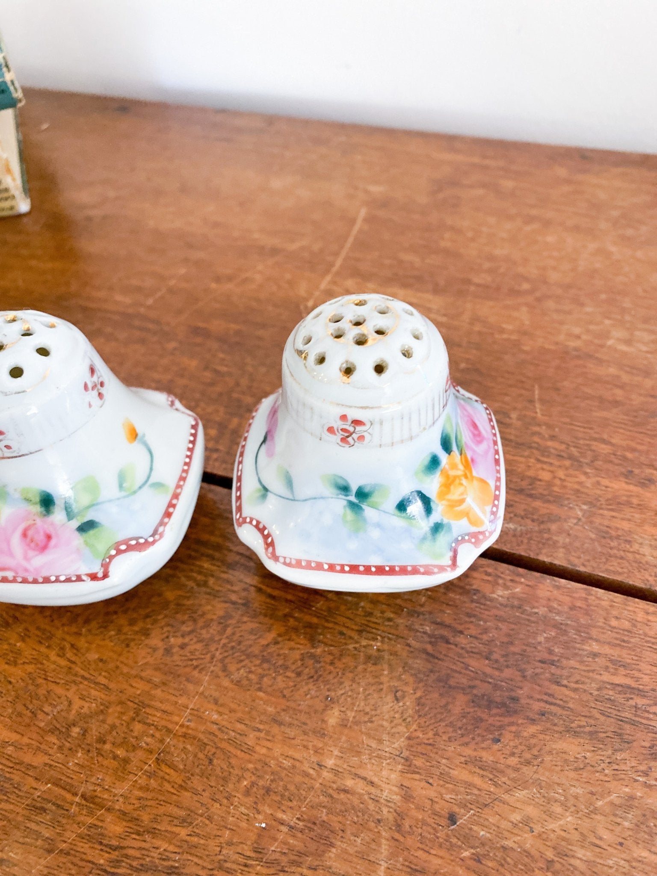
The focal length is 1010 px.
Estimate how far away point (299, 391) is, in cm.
21.3
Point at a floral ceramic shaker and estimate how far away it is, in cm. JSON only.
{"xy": [370, 457], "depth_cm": 21.7}
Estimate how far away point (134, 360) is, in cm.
29.3
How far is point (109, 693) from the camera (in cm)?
22.8
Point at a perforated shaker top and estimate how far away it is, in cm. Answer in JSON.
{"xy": [367, 368], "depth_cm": 20.6}
